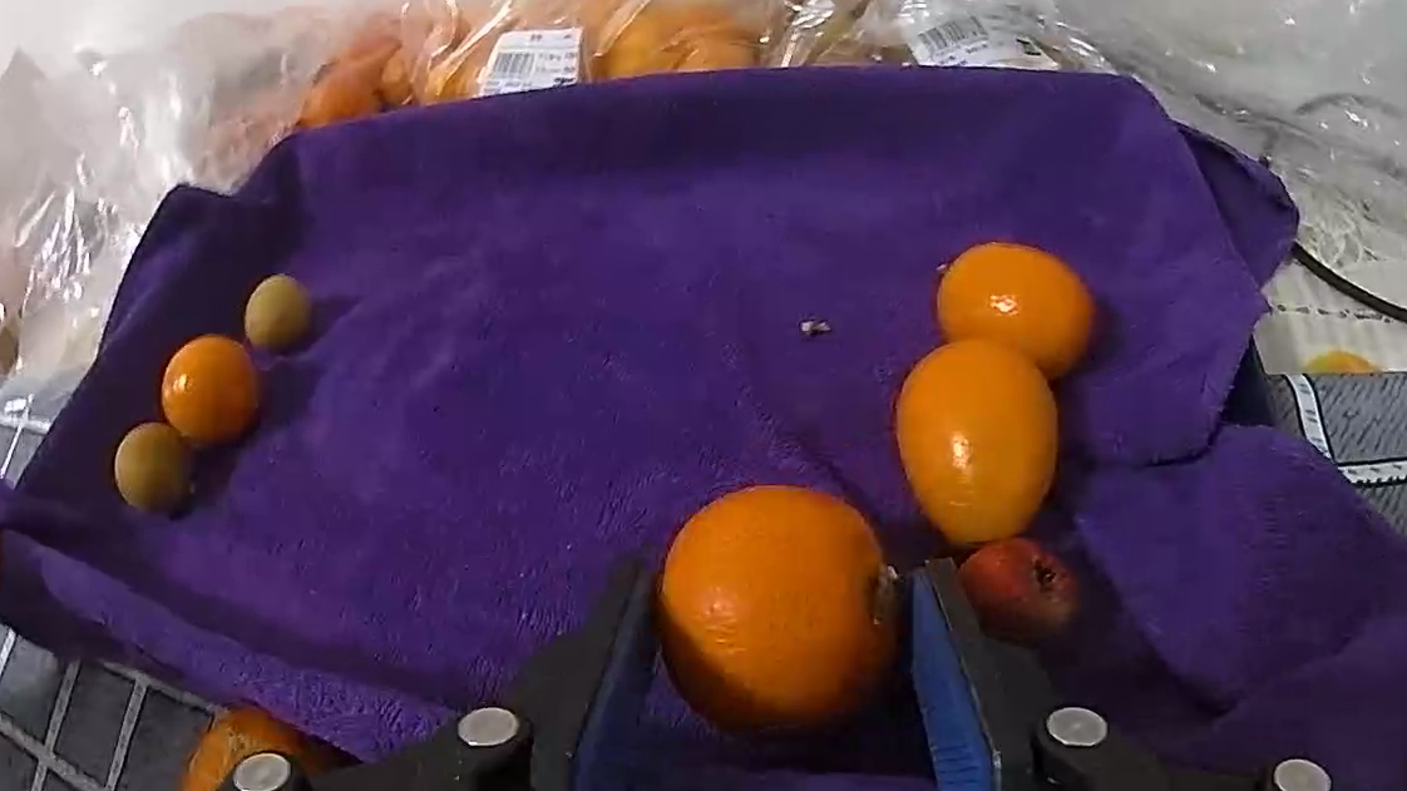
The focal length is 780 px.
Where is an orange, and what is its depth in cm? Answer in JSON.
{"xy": [776, 619], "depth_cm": 10.0}
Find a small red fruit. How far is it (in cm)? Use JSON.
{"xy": [1020, 586], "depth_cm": 12.1}
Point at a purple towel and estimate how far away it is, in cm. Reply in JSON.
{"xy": [567, 292], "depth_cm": 21.7}
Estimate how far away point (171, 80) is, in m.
0.28
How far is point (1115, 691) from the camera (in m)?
0.12
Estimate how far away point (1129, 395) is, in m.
0.15
